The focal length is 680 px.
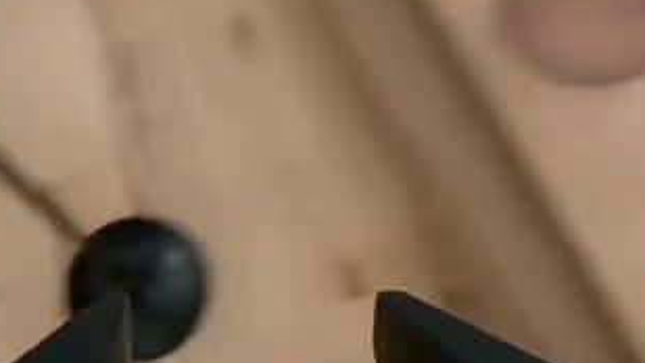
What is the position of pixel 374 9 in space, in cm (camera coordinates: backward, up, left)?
(-36.1, 8.7, -2.4)

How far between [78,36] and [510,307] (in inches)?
10.16

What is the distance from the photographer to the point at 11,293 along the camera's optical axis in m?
0.306

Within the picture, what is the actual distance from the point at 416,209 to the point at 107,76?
173mm

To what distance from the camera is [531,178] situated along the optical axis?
0.928 ft

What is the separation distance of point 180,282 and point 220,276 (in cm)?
2.1

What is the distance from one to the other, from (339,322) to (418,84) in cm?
12.2

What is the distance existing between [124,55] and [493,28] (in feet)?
0.604

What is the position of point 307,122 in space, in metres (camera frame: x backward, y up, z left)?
(-0.338, 0.029, 0.009)

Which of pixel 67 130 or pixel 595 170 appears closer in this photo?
pixel 595 170

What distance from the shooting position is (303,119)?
338 mm

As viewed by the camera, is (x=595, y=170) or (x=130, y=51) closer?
(x=595, y=170)

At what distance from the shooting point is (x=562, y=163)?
279 mm

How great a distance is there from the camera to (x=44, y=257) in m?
0.313

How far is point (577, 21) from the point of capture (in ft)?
0.915

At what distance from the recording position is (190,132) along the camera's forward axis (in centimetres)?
33.8

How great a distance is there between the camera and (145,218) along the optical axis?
0.319m

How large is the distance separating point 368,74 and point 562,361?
15.6 cm

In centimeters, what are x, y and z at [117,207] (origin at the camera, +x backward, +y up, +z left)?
(-32.3, -1.3, 10.1)

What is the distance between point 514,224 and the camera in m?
0.314
